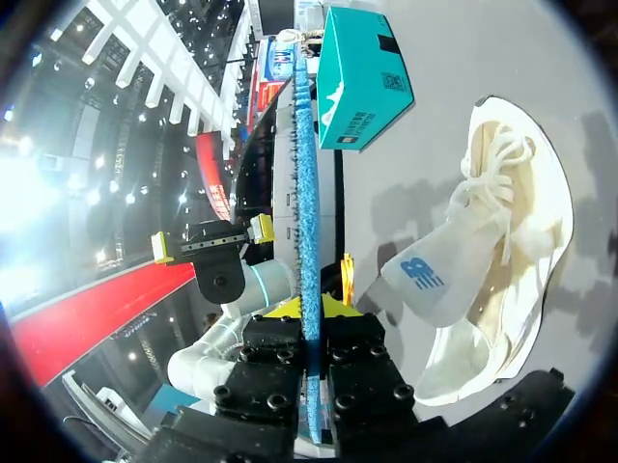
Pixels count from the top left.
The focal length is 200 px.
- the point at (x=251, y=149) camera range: 246.1 centimeters.
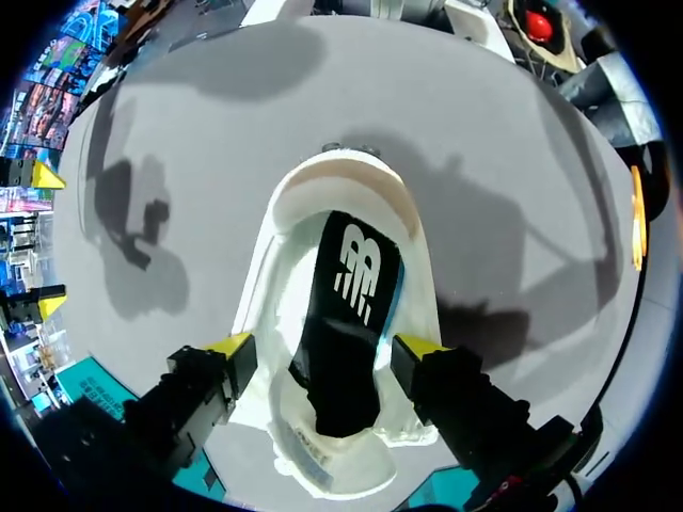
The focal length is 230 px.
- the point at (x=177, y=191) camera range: 19.1 centimeters.
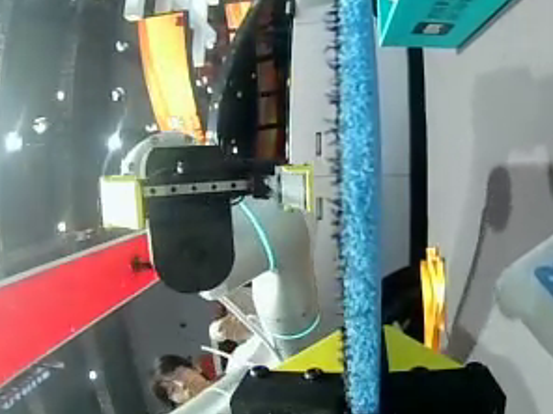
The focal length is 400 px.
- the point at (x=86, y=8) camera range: 516.3 centimeters.
